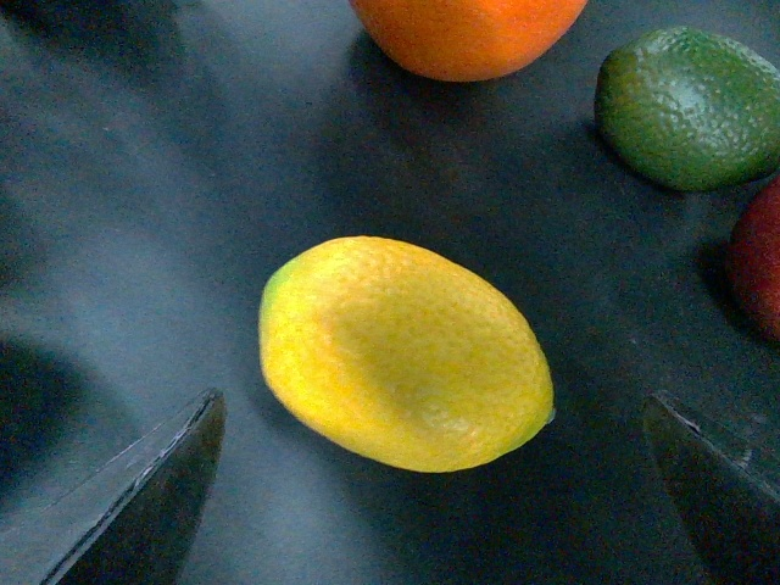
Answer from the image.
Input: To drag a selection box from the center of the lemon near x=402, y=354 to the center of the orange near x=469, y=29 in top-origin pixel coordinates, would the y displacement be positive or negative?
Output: negative
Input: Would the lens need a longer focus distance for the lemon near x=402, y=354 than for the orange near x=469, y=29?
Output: no
